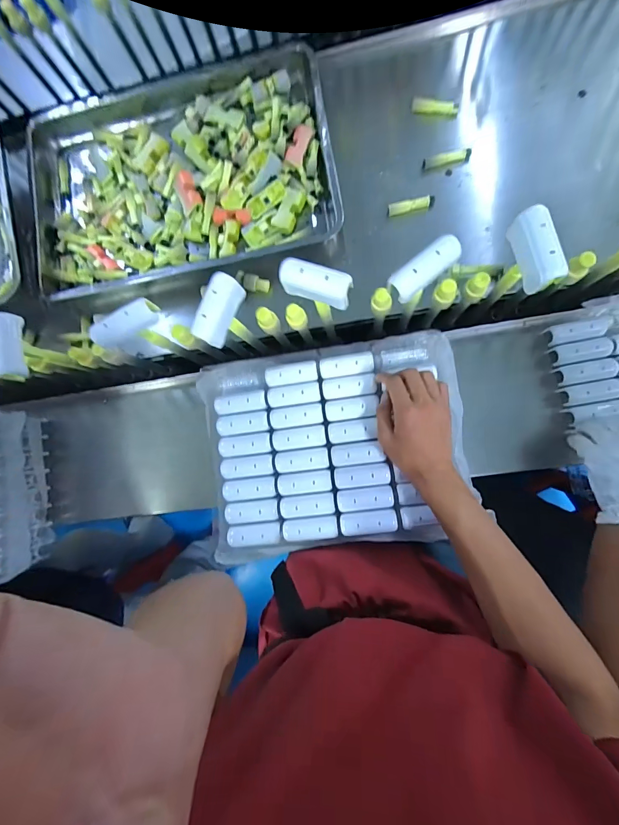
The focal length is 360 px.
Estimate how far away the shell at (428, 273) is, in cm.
37.7
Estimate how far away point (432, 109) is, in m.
0.641
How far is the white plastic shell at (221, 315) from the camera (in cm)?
41.6
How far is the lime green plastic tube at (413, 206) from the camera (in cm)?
63.8
